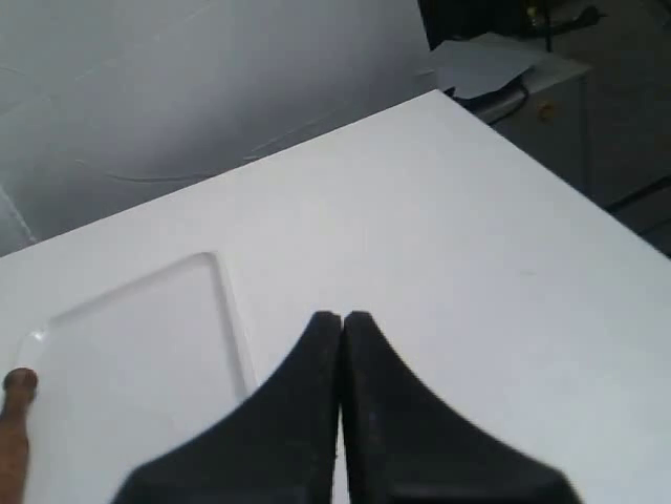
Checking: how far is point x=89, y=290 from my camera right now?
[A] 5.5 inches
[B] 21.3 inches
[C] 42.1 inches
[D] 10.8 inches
B
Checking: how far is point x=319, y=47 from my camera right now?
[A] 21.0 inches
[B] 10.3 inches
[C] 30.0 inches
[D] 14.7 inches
C
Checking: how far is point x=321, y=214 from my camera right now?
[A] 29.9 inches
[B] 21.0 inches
B
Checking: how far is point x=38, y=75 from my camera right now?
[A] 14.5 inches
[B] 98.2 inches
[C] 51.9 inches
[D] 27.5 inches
D
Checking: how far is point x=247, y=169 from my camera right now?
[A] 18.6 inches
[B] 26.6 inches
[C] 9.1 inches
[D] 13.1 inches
B
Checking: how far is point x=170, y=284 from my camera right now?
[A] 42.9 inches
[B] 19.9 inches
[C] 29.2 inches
B
